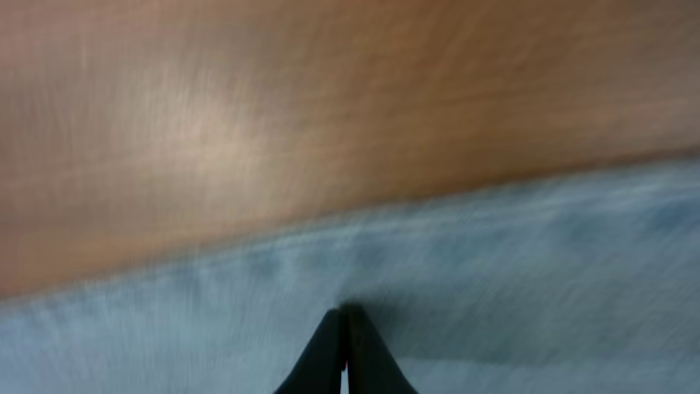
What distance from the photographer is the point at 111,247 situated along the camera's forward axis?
11.3 centimetres

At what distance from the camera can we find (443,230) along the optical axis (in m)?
0.09

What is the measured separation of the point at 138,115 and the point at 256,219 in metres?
0.04

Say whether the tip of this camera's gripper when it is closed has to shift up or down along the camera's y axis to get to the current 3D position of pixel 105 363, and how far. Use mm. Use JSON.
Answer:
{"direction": "down", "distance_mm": 26}

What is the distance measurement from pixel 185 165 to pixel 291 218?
34 mm

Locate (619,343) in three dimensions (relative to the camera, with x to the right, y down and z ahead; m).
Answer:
(0.063, 0.034, 0.082)

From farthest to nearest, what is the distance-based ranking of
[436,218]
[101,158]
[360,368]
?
[101,158] > [436,218] > [360,368]

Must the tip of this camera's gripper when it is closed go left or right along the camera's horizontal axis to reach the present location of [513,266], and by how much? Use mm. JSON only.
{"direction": "right", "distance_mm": 40}

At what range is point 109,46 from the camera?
96mm

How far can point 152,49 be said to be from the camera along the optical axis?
9.3 cm

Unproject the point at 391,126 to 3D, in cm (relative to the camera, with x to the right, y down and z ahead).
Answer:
(1.0, -1.6, 8.3)

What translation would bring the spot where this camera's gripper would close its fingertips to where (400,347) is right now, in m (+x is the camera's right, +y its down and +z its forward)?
(0.015, 0.007, 0.002)

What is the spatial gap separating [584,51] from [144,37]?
0.340 ft

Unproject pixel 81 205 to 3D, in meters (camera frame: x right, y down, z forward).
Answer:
(-0.084, 0.003, 0.112)

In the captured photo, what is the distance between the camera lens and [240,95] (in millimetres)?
90

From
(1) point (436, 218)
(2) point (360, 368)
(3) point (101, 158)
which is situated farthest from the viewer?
(3) point (101, 158)

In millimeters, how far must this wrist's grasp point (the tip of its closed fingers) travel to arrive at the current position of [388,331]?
12

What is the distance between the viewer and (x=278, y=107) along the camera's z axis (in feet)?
0.29

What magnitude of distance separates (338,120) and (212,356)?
0.281 ft

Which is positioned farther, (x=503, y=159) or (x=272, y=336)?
(x=272, y=336)

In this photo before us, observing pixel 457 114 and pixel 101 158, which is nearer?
pixel 457 114

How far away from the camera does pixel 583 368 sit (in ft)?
0.28

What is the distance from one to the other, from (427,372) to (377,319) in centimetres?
2.0

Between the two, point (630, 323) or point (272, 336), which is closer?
point (630, 323)

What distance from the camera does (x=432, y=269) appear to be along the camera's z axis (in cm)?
8.9

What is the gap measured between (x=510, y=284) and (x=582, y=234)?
1.9 cm

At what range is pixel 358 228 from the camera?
9.1 cm
